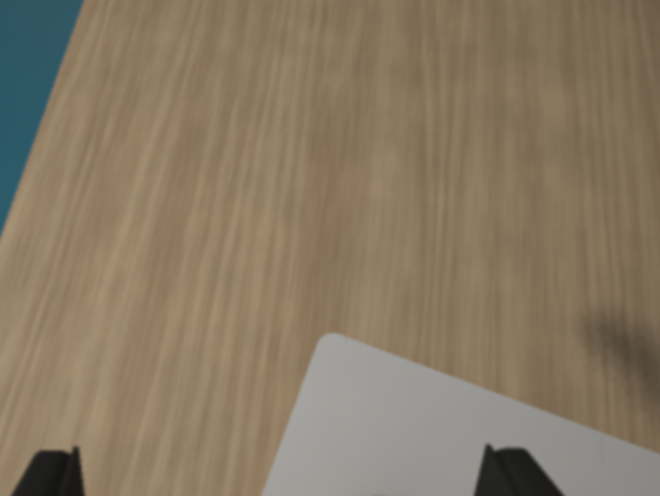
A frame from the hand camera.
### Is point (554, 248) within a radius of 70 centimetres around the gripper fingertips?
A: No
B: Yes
B

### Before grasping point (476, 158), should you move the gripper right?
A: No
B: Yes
B

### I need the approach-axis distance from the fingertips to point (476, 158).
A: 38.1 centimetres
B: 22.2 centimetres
A

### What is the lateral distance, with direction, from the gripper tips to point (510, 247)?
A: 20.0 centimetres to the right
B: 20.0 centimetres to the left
A

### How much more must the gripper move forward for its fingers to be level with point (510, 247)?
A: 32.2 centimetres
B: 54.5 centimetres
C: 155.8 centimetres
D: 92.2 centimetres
A

